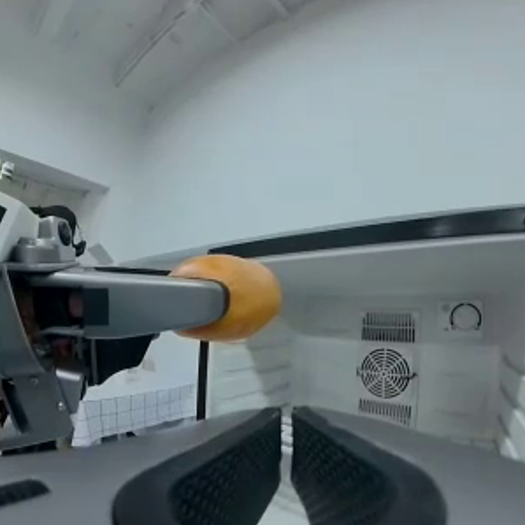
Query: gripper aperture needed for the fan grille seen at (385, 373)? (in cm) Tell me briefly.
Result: To fit around the fan grille seen at (385, 373), the fingers should spread 8.0 cm.
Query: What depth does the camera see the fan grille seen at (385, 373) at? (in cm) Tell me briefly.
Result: Looking through the camera, the fan grille seen at (385, 373) is about 40.5 cm away.
